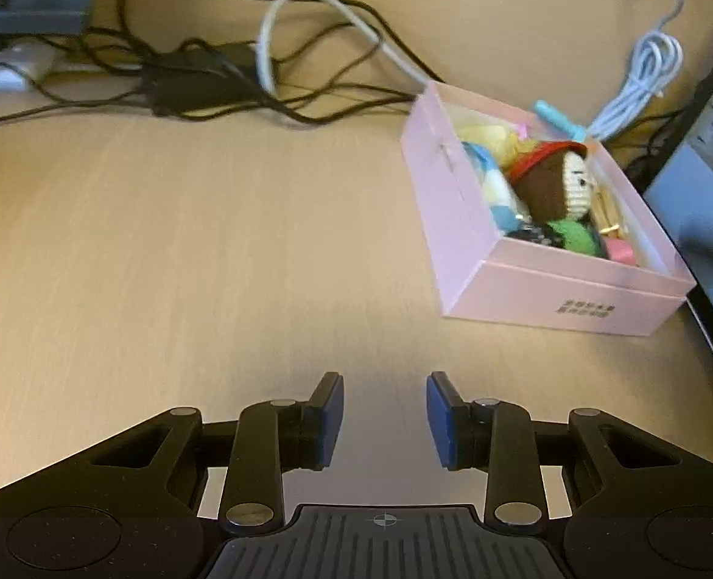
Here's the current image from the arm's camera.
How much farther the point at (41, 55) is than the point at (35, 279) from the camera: 0.09 meters.
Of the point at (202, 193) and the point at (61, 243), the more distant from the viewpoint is the point at (202, 193).
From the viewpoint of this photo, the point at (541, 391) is 0.25 meters away.
